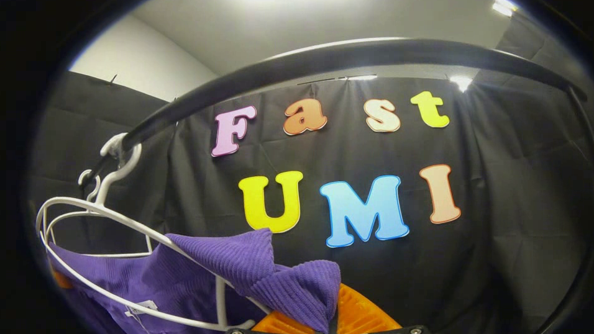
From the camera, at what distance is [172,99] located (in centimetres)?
144.6

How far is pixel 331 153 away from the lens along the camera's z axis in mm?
961

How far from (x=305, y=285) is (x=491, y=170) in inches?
41.18

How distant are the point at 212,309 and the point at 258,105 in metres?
1.222

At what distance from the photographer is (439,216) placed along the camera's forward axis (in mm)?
719

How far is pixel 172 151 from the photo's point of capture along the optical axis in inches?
44.65

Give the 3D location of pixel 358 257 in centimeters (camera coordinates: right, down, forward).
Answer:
(25.9, 43.8, 74.1)

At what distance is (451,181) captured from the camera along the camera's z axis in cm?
75.5

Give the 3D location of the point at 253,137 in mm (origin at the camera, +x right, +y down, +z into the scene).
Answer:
(-246, -192, 1102)

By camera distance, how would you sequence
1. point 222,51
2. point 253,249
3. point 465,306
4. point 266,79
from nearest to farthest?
point 266,79, point 253,249, point 465,306, point 222,51

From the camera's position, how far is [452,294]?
56.8cm

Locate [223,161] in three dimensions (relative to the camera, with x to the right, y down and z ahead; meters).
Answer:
(-0.419, -0.042, 1.081)

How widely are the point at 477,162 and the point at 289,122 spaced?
104.8 centimetres

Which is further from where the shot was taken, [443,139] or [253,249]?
[443,139]

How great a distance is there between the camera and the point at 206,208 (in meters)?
0.969

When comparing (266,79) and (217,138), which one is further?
(217,138)

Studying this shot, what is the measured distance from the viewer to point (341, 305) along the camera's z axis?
87 mm

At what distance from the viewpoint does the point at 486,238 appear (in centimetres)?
54.6

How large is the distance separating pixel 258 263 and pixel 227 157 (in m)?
1.055

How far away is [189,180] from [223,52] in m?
1.998

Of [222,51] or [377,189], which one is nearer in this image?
[377,189]

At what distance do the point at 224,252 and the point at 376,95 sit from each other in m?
1.179

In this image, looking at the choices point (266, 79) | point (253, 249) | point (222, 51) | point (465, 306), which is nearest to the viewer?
point (266, 79)
